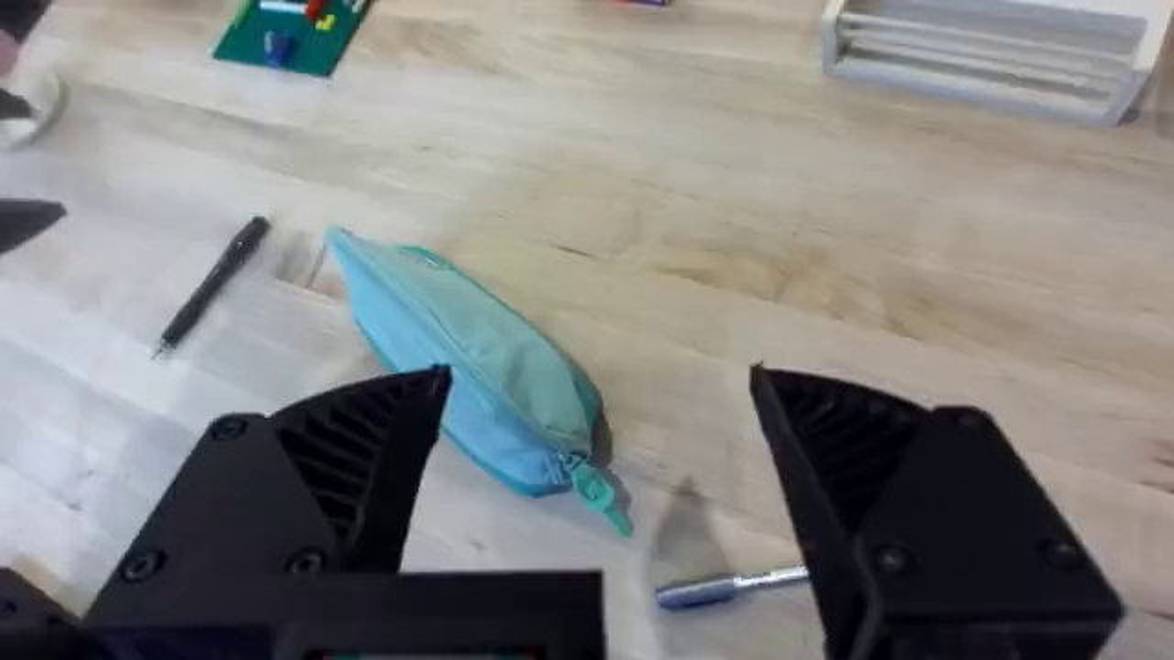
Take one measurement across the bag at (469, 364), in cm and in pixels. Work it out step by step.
True size ≈ 25.3 cm
Opposite edges: (325, 240), (627, 499)
Size in the image = sqrt((627 - 325)^2 + (499 - 240)^2) = 398 px
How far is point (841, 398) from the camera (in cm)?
15.6
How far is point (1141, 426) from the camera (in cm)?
35.1
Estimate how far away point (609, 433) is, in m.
0.43
